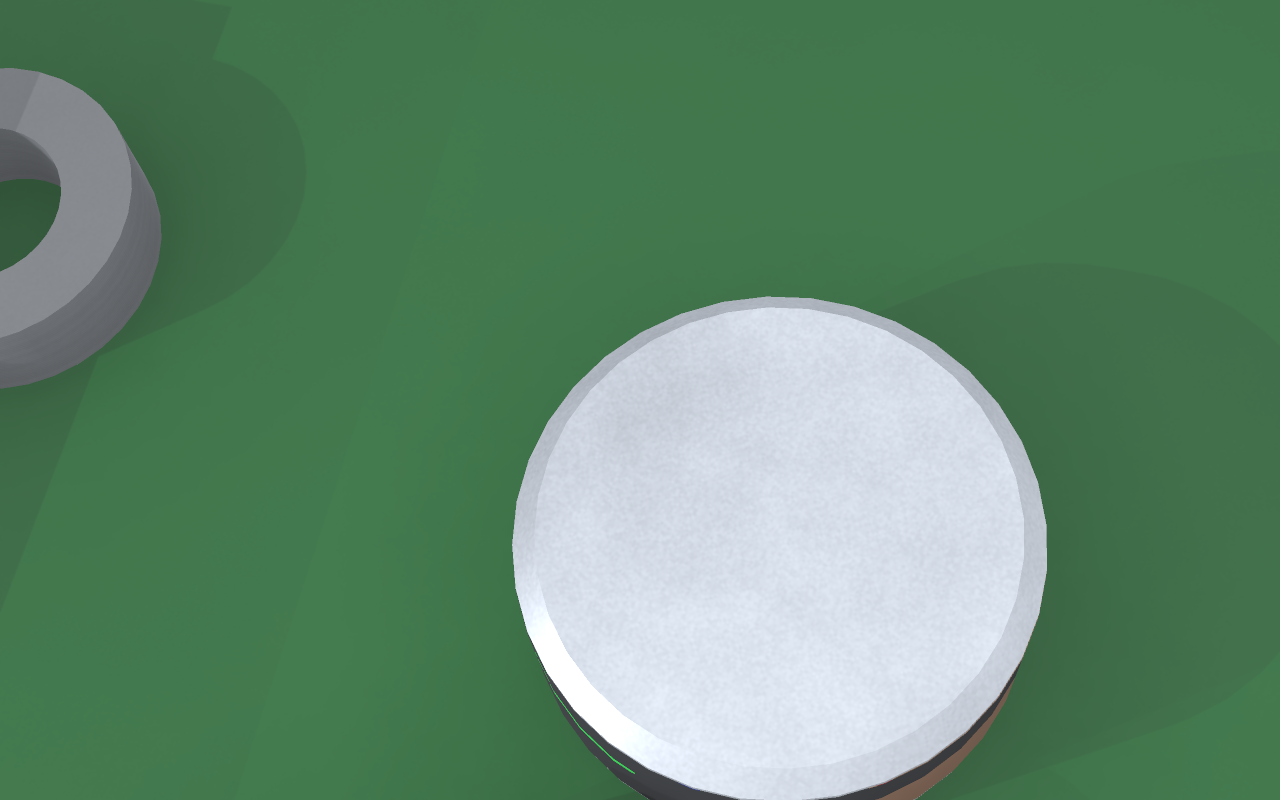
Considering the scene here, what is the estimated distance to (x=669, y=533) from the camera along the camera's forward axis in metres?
0.312

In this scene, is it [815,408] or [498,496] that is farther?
[498,496]

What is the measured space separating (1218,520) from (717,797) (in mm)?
106

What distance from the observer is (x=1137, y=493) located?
0.346 metres

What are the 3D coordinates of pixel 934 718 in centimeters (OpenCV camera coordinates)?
(4.4, 4.8, 29.7)

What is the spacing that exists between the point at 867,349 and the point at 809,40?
91 mm

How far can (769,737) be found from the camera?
298mm

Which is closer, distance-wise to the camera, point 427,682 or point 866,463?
point 866,463

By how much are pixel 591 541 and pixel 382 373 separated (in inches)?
2.83

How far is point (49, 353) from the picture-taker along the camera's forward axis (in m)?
0.363

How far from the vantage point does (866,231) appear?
1.216 ft

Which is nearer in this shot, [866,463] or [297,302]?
[866,463]

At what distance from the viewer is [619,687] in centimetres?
30.2

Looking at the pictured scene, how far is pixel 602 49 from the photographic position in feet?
1.282

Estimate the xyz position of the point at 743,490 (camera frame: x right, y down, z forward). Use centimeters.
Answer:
(1.6, 1.4, 31.4)

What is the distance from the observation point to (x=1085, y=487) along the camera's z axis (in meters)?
0.347

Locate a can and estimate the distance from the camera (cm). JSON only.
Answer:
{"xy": [779, 556], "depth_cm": 30.9}

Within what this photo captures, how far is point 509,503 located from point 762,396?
5.8 cm
